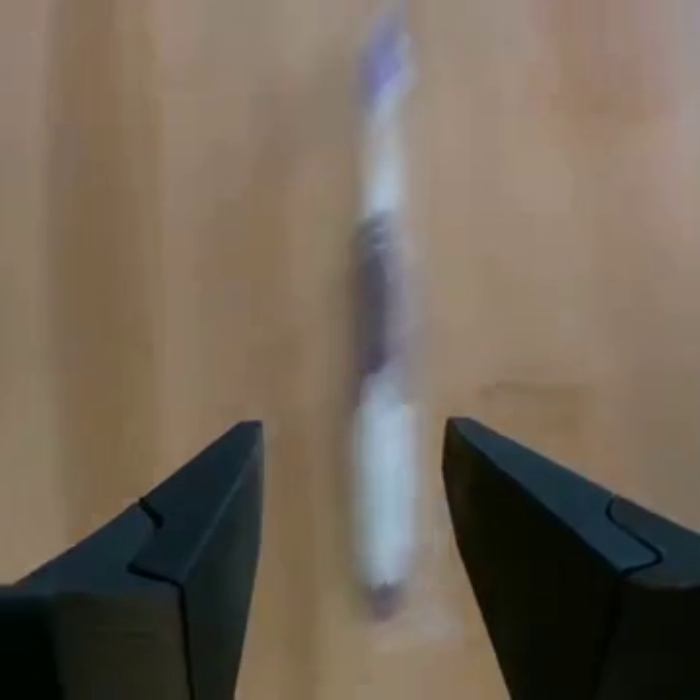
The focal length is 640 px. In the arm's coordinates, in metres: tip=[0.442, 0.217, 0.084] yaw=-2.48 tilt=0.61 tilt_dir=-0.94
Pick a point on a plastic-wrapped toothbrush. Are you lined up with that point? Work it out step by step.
Plastic-wrapped toothbrush: at (384, 420)
Spot straight below the gripper: (335, 473)
Error right in the image: about 0.014 m
Error up in the image: about 0.015 m
Image right, in the arm's axes = (cos(yaw), sin(yaw)) = (cos(-2.48), sin(-2.48)) = (-0.789, -0.614)
Image up, in the arm's axes = (-sin(yaw), cos(yaw)) = (0.614, -0.789)
Move = error right * image right + error up * image up = 0.014 * (-0.789, -0.614) + 0.015 * (0.614, -0.789) = (-0.002, -0.020) m
New position = tip + move = (0.442, 0.217) + (-0.002, -0.020) = (0.440, 0.197) m
Distance to move = sqrt((-0.002)^2 + (-0.020)^2) = 0.02010 m
Lined up (within 0.02 m)? 0.02010 >= 0.02, so no
